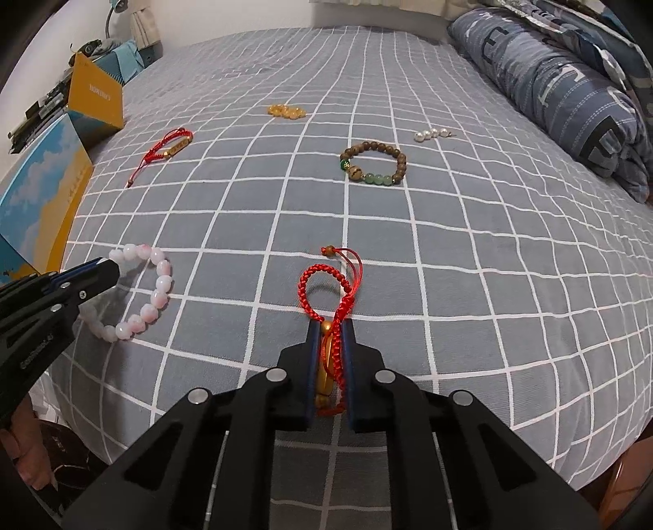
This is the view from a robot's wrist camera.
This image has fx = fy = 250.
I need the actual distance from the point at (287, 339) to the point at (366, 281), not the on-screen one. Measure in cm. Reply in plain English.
The distance from the point at (287, 339) to the point at (366, 281) is 5.8 cm.
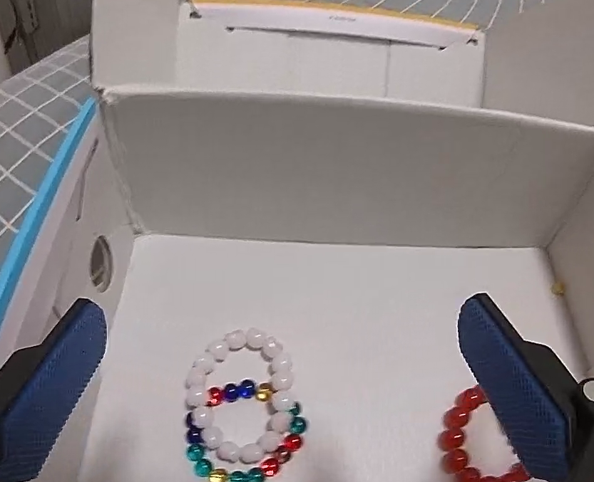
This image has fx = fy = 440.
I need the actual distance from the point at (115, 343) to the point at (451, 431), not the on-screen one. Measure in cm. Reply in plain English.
The distance from the point at (115, 343) to the point at (451, 431) is 20.5 cm.
